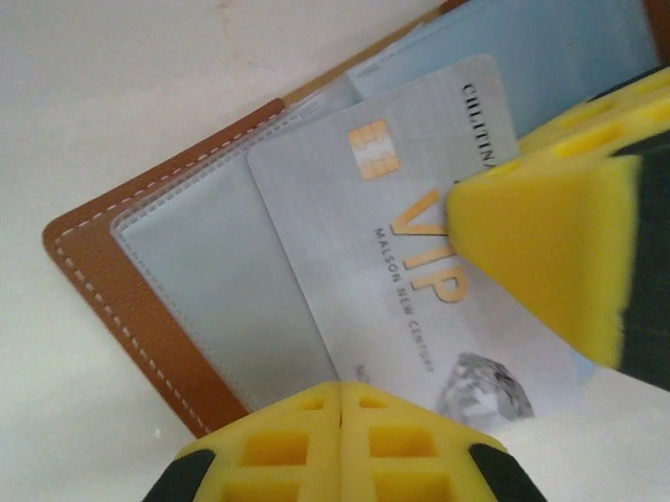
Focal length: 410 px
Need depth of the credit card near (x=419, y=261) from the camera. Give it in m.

around 0.096 m

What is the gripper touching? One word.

Card

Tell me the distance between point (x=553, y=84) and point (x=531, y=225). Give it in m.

around 0.053 m

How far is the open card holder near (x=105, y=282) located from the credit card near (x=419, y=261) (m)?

around 0.071 m

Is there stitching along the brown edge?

Yes, light-coloured stitching.

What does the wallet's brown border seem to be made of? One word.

Leather

